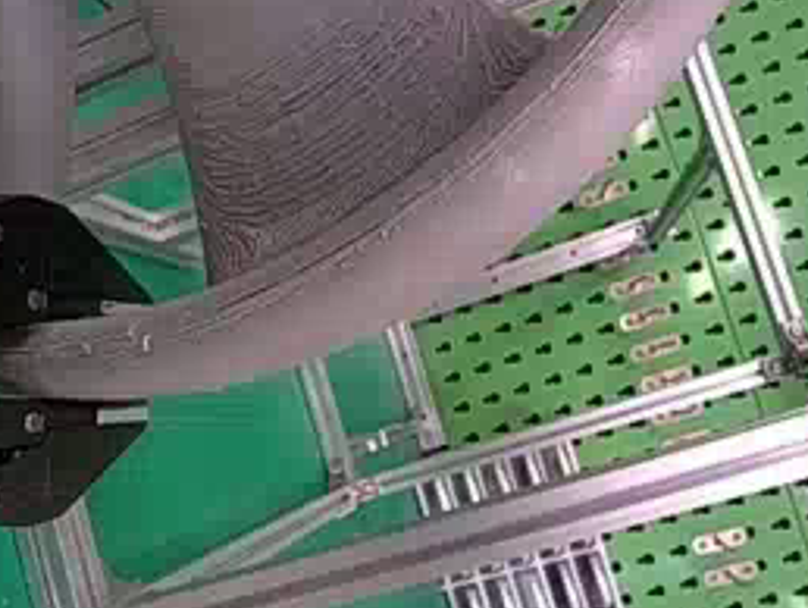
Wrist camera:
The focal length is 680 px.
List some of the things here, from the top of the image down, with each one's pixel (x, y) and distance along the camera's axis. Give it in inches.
- small metal bracket: [775, 368], 22.1 in
- small metal bracket: [364, 446], 28.8 in
- small metal bracket: [355, 496], 24.5 in

